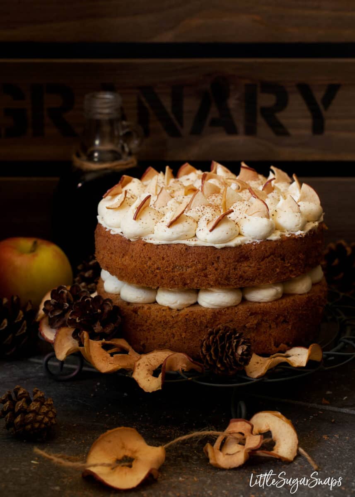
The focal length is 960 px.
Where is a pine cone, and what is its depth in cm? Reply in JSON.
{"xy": [94, 318], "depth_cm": 83.3}
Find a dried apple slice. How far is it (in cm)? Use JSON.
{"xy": [123, 459], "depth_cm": 75.0}
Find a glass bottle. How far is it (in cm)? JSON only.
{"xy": [94, 172], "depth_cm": 108.1}
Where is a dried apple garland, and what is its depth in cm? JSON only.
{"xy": [146, 460], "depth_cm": 73.2}
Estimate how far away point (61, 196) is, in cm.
110.8
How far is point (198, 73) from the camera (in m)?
1.165
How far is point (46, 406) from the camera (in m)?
0.789
